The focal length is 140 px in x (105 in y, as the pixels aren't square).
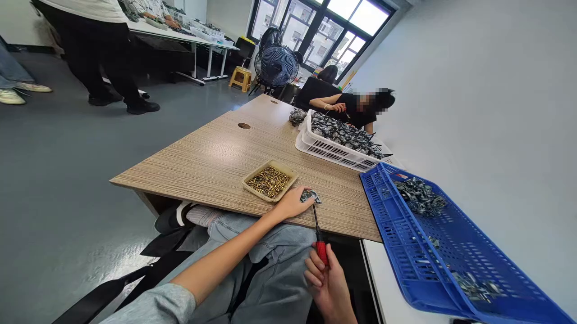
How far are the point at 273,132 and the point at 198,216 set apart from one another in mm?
575

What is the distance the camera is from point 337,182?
0.647 meters

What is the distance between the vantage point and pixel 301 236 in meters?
0.404

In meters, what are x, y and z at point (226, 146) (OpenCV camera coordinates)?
(-0.242, -0.074, 0.531)

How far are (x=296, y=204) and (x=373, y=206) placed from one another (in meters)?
0.417

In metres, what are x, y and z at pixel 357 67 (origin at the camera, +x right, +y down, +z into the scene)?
(1.666, -3.123, 3.586)

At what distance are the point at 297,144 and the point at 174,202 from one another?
58.8 cm

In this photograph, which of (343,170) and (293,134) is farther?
(293,134)

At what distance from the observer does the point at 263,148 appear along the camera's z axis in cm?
60.9

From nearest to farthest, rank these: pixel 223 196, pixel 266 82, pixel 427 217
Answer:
1. pixel 223 196
2. pixel 427 217
3. pixel 266 82

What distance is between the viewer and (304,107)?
1970mm

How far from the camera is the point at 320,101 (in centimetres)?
129.6

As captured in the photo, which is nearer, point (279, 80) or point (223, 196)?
point (223, 196)

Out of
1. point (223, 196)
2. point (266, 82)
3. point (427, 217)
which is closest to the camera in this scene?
point (223, 196)

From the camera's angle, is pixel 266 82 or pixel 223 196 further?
pixel 266 82

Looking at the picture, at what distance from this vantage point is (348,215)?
1.696 ft

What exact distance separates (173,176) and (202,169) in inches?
2.63

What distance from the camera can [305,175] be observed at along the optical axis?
23.04 inches

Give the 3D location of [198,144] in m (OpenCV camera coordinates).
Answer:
(-0.313, -0.072, 0.477)

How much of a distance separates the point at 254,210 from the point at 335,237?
548 millimetres

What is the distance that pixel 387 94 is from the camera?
1.054 metres

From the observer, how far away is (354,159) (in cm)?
73.3

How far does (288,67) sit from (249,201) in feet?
5.550
